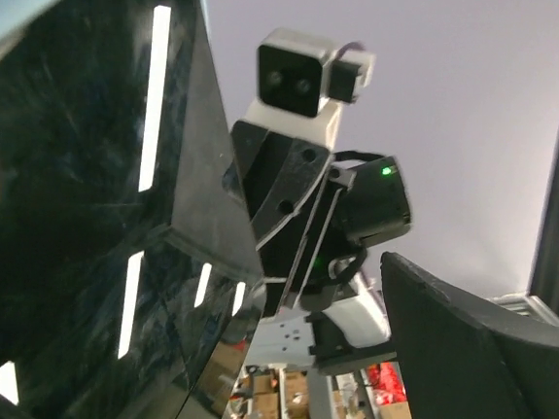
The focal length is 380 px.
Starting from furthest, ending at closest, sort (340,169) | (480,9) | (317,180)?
(480,9)
(340,169)
(317,180)

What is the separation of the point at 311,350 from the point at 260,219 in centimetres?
40.1

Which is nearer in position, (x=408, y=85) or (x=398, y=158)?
(x=408, y=85)

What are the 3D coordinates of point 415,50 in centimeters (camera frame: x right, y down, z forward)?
(25.6, -29.9, 70.8)

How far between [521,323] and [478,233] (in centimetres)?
91.1

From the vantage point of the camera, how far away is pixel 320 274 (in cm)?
32.3

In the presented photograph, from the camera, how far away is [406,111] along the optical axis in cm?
75.4

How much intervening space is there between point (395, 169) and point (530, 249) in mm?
836

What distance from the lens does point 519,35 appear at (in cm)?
70.8

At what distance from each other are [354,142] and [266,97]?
0.57 metres

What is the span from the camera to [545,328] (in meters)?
0.07

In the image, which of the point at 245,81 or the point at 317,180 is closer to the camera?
the point at 317,180

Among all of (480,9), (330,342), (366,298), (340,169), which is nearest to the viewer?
(340,169)

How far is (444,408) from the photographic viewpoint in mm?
88

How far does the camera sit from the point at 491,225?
0.88m

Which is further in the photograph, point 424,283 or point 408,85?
point 408,85

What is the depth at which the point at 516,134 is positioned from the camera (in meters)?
0.79

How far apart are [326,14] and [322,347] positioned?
563mm

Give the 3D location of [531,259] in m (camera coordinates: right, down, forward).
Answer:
(0.623, 0.123, 0.924)

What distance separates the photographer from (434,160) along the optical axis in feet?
2.63

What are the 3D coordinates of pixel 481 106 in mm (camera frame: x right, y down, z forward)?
(409, -208, 760)

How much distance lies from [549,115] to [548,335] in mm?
908

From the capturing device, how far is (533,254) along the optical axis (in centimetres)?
91.9
